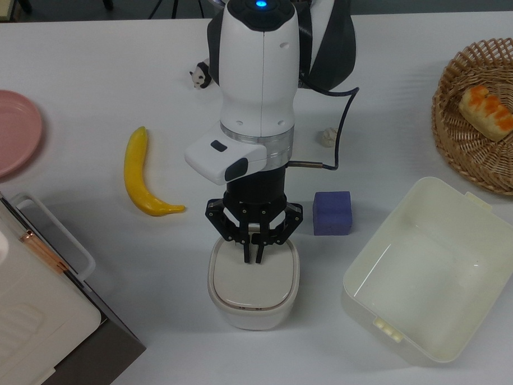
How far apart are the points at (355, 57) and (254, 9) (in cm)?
16.7
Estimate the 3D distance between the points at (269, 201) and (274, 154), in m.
0.07
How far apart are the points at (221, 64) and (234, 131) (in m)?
0.07
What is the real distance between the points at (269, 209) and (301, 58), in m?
0.20
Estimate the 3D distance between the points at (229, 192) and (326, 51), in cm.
20.7
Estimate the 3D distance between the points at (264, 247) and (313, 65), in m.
0.26
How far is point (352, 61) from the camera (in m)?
0.61
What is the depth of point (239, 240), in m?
0.69
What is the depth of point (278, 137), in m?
0.56
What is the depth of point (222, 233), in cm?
68.1
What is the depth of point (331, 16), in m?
0.59
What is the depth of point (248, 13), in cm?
49.0
